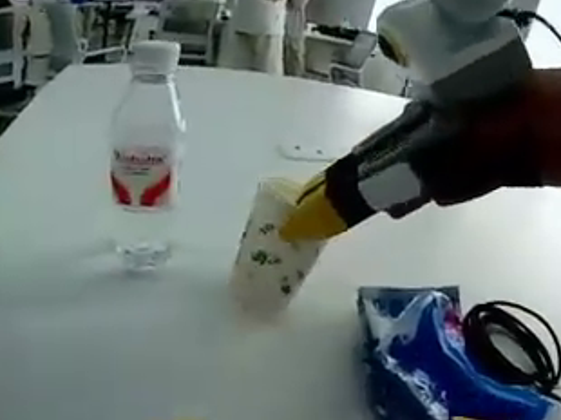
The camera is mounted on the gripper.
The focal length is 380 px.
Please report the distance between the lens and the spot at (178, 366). 22.8 centimeters
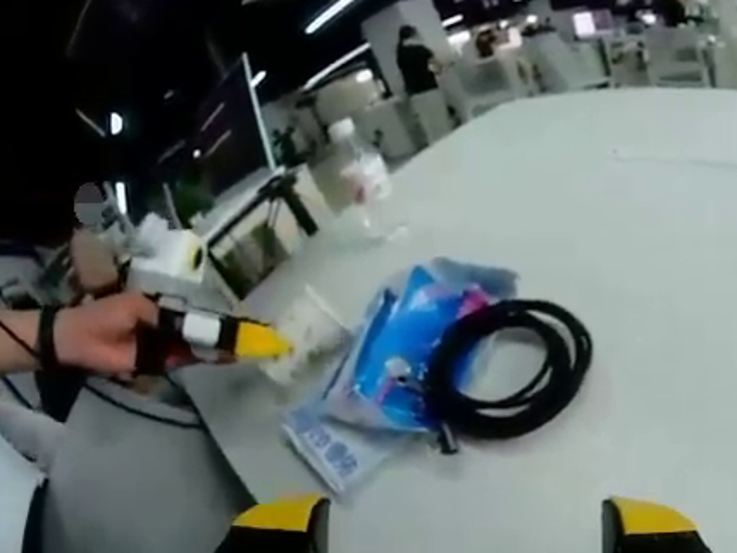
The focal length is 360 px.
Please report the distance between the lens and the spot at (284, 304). 52.1 centimeters
